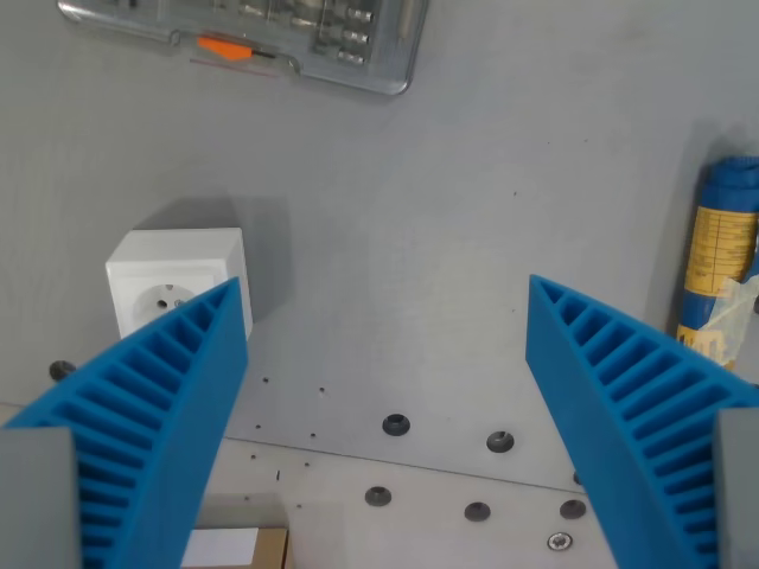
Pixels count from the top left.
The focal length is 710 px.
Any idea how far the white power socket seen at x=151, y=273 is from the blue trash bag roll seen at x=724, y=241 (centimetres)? around 30.4 centimeters
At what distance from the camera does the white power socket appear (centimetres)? around 36.8 centimeters
